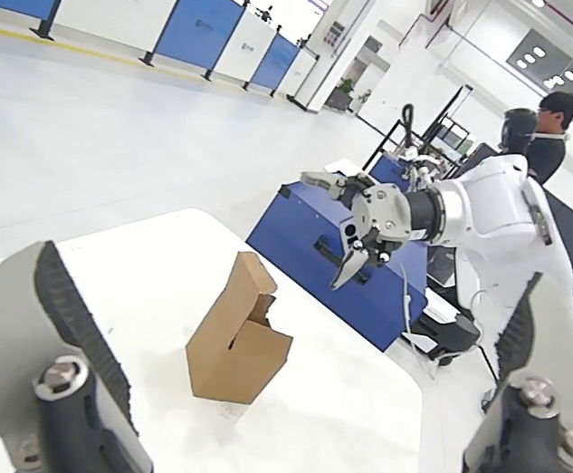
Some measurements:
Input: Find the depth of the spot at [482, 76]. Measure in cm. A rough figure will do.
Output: approx. 657 cm
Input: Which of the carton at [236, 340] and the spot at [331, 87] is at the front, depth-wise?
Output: the carton at [236, 340]
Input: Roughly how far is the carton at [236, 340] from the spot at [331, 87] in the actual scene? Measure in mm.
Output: approx. 6369 mm
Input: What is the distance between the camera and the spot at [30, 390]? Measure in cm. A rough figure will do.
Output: approx. 8 cm
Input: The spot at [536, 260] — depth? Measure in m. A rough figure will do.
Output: approx. 0.48 m
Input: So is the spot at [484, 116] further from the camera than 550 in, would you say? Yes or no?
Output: no
